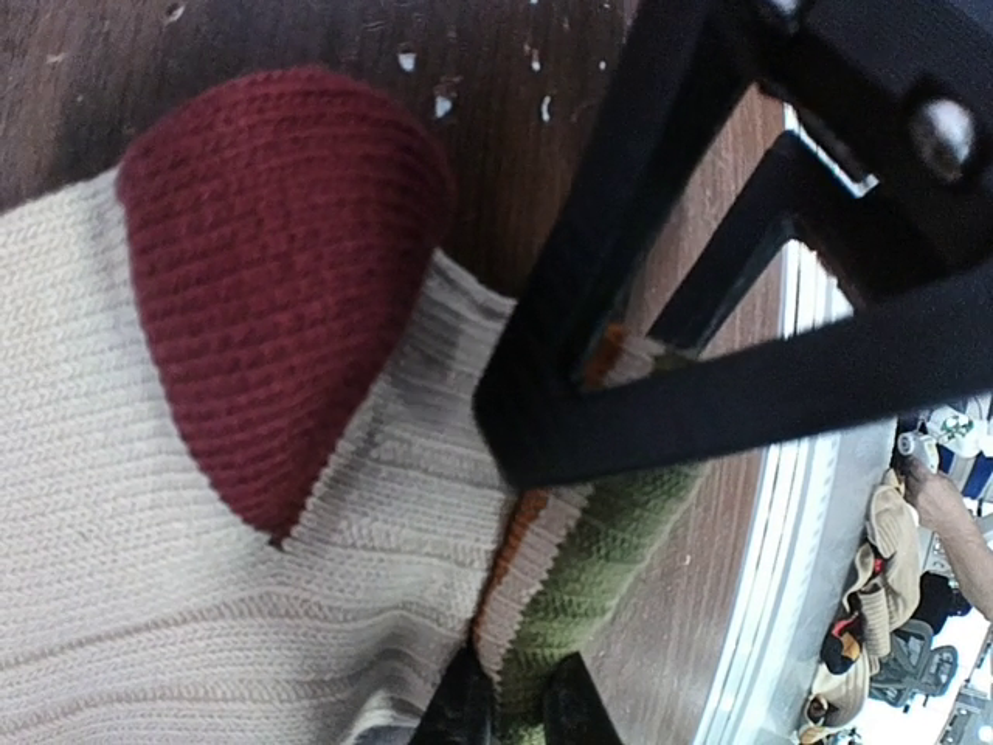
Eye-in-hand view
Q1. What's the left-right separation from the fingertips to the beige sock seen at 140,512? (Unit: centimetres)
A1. 4.5 cm to the left

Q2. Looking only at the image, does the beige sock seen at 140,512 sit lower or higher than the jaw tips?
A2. higher

